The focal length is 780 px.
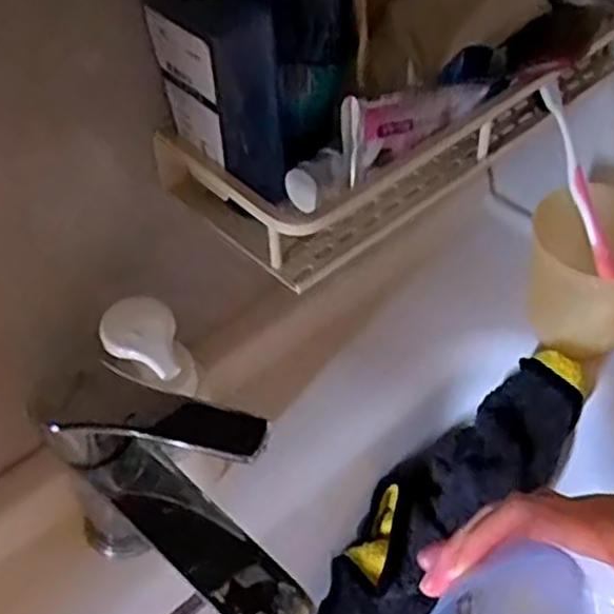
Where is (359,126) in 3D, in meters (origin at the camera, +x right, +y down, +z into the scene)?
(0.026, -0.088, 0.383)

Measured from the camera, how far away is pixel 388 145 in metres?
0.399

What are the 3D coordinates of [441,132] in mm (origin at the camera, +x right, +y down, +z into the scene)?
(72, -94, 415)

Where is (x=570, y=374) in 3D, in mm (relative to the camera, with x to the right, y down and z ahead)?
(179, 46, 517)

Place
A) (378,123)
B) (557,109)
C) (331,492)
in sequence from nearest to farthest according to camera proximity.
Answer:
(378,123), (557,109), (331,492)

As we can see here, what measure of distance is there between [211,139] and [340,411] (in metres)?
0.264

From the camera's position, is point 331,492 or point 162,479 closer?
point 162,479

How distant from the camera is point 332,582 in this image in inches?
22.69

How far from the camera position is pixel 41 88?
20.86 inches

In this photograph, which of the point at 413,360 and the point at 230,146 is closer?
the point at 230,146

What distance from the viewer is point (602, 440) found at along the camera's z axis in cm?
56.4

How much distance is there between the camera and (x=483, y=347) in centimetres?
59.5

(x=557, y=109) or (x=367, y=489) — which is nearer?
(x=557, y=109)

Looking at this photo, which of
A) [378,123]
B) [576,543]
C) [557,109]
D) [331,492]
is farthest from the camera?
[331,492]

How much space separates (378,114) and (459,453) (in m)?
0.277

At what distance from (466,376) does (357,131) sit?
264 mm

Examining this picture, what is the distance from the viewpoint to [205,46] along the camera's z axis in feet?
1.150

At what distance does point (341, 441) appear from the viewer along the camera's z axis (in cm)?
58.9

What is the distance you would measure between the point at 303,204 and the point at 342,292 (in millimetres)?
193

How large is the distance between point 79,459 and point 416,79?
0.964 feet

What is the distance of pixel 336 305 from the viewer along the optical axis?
606 mm

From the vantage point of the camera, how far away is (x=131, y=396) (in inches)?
15.12

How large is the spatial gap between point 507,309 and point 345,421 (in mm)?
156
